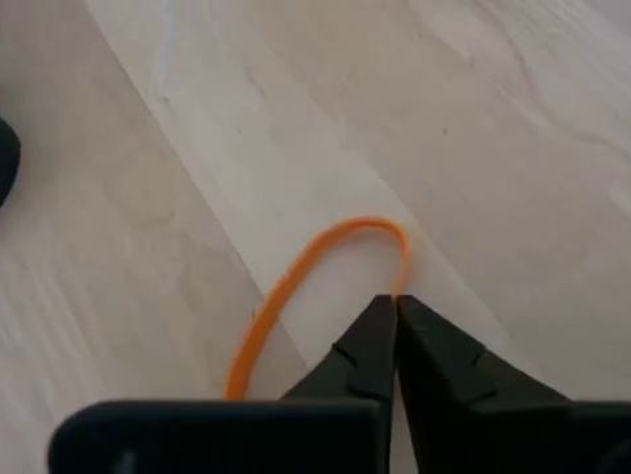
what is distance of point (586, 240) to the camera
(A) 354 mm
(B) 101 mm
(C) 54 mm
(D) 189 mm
(B) 101 mm
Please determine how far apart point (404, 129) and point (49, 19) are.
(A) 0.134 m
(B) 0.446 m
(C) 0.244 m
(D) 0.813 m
(A) 0.134 m
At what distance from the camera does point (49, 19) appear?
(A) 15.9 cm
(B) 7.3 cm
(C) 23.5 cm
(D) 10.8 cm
(A) 15.9 cm
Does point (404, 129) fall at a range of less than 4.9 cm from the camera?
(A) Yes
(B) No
(B) No
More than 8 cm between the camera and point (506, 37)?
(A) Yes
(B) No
(A) Yes
